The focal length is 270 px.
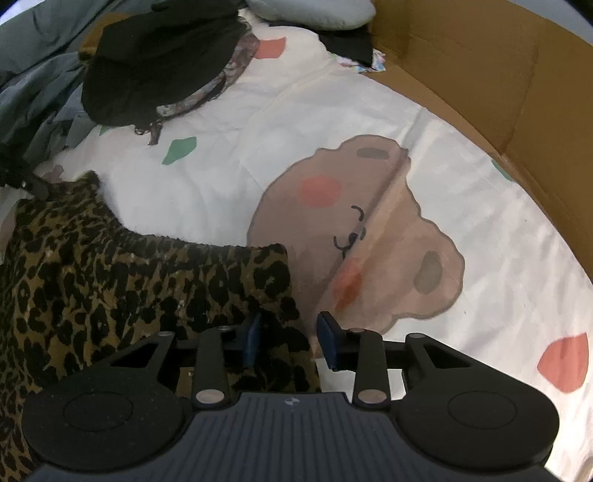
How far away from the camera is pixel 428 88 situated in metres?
0.39

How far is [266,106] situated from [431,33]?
332mm

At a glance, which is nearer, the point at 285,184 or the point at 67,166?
the point at 285,184

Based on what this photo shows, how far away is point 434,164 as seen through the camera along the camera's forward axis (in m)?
0.24

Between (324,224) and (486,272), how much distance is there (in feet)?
0.46

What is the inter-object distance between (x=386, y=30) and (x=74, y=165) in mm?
641

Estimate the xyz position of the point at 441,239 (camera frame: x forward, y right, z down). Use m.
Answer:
(0.197, 0.122, -0.005)

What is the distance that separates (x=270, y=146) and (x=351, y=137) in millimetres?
87

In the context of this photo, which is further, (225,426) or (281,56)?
(281,56)

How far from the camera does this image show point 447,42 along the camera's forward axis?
29.3cm

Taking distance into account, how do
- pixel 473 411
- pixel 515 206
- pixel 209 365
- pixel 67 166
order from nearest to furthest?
pixel 473 411, pixel 209 365, pixel 515 206, pixel 67 166

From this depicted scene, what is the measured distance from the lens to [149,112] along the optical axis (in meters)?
0.32

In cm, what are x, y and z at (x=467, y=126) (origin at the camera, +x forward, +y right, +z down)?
(32.0, 26.9, -17.8)

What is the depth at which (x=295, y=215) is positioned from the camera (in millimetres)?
219

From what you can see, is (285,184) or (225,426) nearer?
(225,426)

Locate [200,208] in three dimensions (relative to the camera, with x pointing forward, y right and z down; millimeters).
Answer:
(236, -81, -33)

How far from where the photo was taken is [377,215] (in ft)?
0.69

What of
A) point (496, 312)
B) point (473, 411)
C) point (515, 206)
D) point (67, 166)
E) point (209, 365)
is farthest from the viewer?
point (67, 166)

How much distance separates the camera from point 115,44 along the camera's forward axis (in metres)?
0.26

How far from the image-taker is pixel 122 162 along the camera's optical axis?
0.965 feet

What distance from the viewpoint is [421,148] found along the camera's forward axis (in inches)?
10.18

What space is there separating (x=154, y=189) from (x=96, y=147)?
195mm

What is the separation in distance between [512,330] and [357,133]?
0.807 ft
